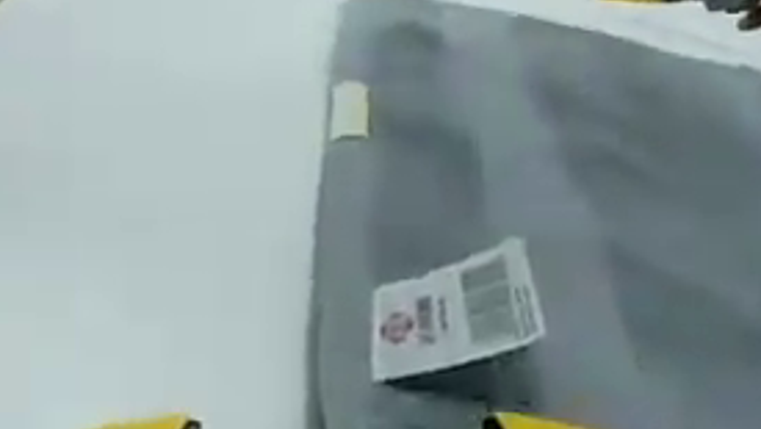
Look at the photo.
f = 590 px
**Question:** To set a sponge in the same half of the image as the part of the grey towel at (751,325), should the robot put it in the left or right half? Return JSON.
**Answer:** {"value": "right"}

**Question:** After a quarter turn to the right, which edge would the grey towel at (751,325) be closer to, the top or bottom? Return JSON.
**Answer:** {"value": "bottom"}

